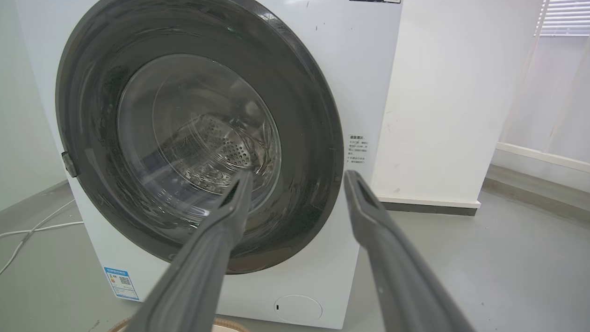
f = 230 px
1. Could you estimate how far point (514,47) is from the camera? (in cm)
75.0 cm
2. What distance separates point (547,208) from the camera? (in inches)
43.8 in
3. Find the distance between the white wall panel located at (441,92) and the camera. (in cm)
84.6 cm
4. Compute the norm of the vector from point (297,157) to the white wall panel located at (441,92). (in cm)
77.1 cm
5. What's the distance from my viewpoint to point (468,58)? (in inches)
31.0 in
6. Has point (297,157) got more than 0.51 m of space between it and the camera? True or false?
False
